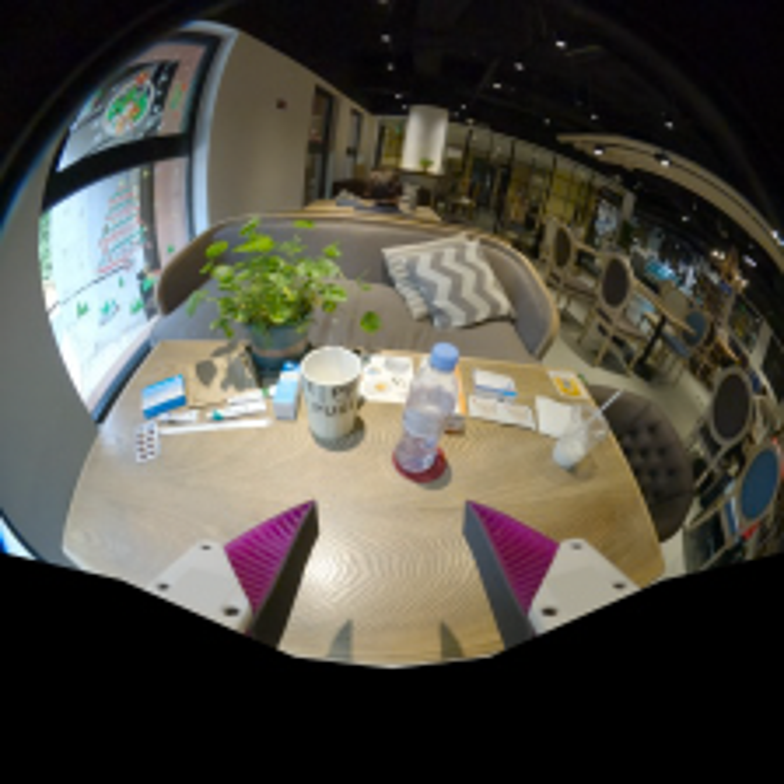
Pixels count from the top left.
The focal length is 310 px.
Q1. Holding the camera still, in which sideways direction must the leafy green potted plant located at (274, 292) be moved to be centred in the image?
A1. right

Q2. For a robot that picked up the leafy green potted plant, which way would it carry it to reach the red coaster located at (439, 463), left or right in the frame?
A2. right

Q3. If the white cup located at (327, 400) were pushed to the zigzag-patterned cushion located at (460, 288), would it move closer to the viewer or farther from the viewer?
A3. farther

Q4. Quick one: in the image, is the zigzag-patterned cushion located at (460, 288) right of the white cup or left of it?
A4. right

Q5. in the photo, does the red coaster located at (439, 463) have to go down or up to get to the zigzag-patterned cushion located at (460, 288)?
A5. up

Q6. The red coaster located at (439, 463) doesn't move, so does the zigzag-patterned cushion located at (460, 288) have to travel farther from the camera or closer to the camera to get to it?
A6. closer

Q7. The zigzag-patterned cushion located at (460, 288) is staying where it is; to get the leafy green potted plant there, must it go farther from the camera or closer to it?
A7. farther

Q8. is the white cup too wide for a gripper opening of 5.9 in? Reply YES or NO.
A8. NO

